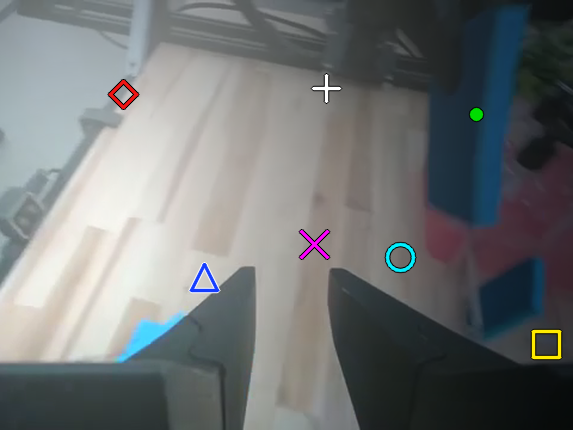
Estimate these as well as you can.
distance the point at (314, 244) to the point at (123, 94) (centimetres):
40
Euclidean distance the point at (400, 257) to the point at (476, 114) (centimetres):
33
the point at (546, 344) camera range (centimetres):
47
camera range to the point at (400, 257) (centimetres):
51
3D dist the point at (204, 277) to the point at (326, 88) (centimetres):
42
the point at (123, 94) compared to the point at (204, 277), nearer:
point at (204, 277)
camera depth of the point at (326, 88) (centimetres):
70
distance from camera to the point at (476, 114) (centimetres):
20
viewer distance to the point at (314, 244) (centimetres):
50
